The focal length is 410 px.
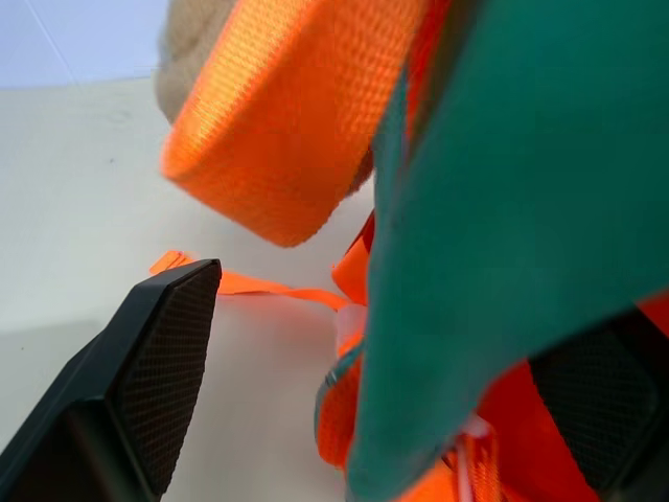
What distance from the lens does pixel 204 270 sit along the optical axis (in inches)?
3.52

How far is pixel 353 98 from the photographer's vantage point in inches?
2.37

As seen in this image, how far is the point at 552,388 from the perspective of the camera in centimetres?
8.2

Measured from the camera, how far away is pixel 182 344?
0.252ft

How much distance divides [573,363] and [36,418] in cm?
8.7

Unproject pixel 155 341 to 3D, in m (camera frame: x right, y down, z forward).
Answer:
(-0.028, 0.015, 0.066)

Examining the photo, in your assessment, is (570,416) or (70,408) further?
(570,416)

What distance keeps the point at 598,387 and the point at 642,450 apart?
0.01 meters

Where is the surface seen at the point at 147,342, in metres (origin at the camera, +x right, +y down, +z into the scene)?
(-0.028, 0.014, 0.064)

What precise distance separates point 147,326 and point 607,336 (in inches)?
2.96

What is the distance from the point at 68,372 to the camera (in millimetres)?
60

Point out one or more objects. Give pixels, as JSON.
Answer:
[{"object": "teal strap", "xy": [523, 208]}]

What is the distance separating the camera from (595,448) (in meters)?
0.07

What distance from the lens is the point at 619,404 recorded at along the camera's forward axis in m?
0.07

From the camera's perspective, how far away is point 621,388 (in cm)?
6.4
